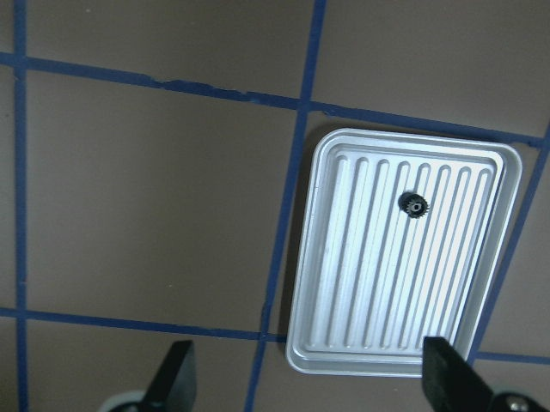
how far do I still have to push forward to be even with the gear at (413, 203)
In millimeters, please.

Approx. 224 mm.

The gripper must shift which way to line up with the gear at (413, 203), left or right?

Right for the gear at (413, 203).

